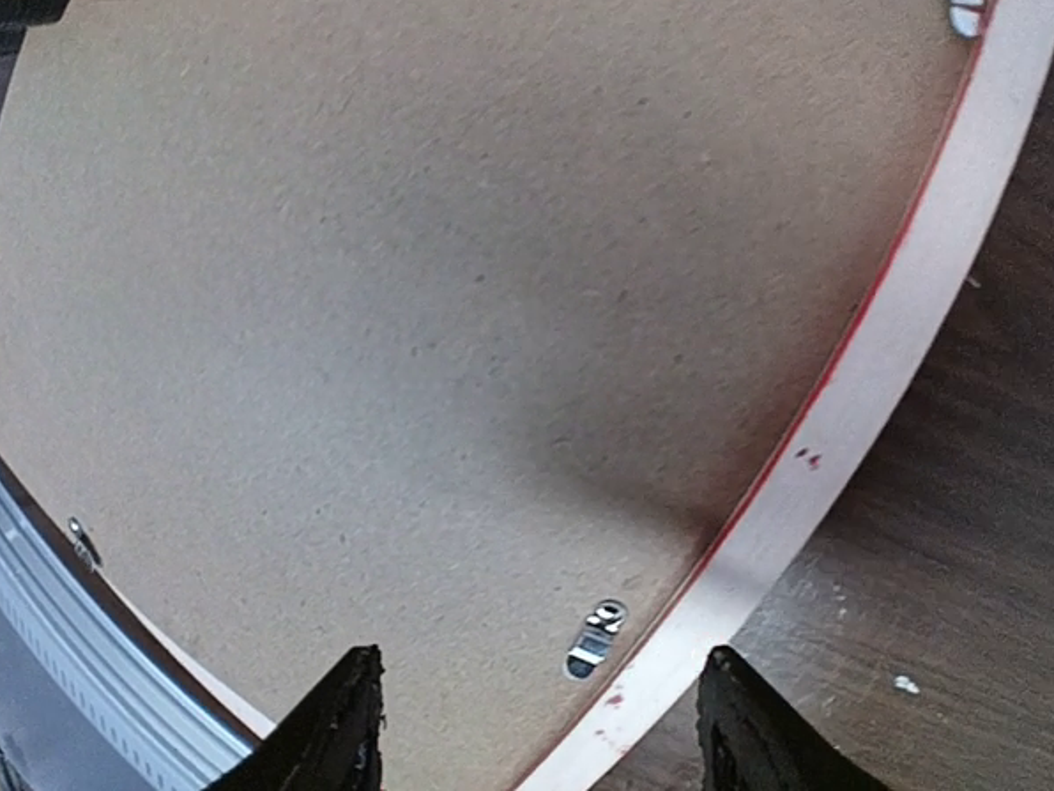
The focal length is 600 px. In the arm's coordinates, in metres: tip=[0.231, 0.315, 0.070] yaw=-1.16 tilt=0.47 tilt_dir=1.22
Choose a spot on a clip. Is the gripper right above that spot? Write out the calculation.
Clip: pixel (595, 637)
Spot straight below the gripper: (608, 573)
Error right in the picture ≈ -0.002 m
Error up in the picture ≈ -0.018 m
Picture right, in the arm's axes = (cos(yaw), sin(yaw)) = (cos(-1.16), sin(-1.16)) = (0.399, -0.917)
Picture up, in the arm's axes = (-sin(yaw), cos(yaw)) = (0.917, 0.399)
Move = error right × picture right + error up × picture up = -0.002 × (0.399, -0.917) + (-0.018) × (0.917, 0.399) = (-0.017, -0.005) m
New position = tip + move = (0.231, 0.315) + (-0.017, -0.005) = (0.214, 0.310) m
Distance to move = √((-0.017)² + (-0.005)²) = 0.018 m
Lined up (within 0.02 m)? 0.018 < 0.02, so yes
